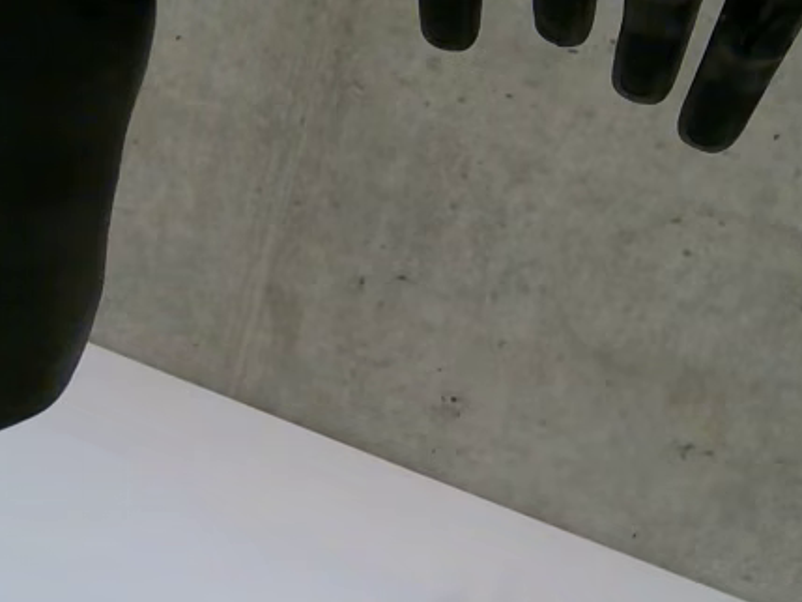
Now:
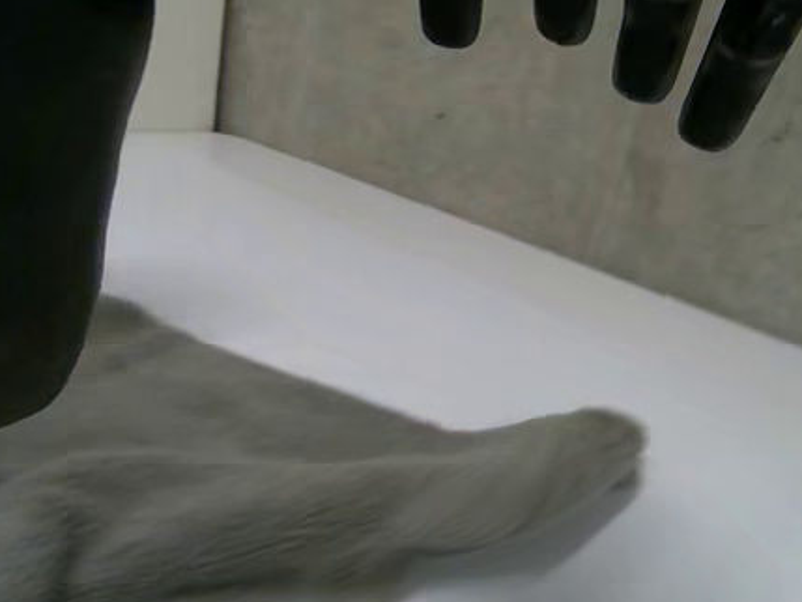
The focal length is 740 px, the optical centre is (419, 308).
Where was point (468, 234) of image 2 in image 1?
[101, 369]
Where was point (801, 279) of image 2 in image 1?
[424, 412]
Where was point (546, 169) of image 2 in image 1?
[187, 299]
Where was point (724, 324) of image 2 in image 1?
[359, 457]
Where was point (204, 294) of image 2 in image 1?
out of view
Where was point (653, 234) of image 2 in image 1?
[293, 368]
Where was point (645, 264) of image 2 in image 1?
[287, 397]
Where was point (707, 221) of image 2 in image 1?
[341, 356]
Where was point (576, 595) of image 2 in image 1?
out of view
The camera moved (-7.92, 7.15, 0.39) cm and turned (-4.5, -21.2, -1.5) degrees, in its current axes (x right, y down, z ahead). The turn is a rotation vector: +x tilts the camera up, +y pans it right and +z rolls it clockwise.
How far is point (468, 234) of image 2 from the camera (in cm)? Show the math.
In image 1: (101, 369)
Lens distortion: small
Without the rotation = (101, 369) rotated by (4.5, 21.2, 1.5) degrees = (392, 303)
Parallax in x = 392 − 468 = -76 px
Pixels from centre = 392 − 419 = -27 px
Depth = (focal length × move right − pixels from centre × move ahead) / parallax = (740 × (-7.92) − (-27) × 0.39) / (-76) = (-5860.8 − (-10.53)) / (-76) = -5850.27 / (-76) = 77.0 cm
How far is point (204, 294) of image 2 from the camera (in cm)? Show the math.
In image 1: out of view, so can't triangulate
Depth by eye ≈ 47.1 cm
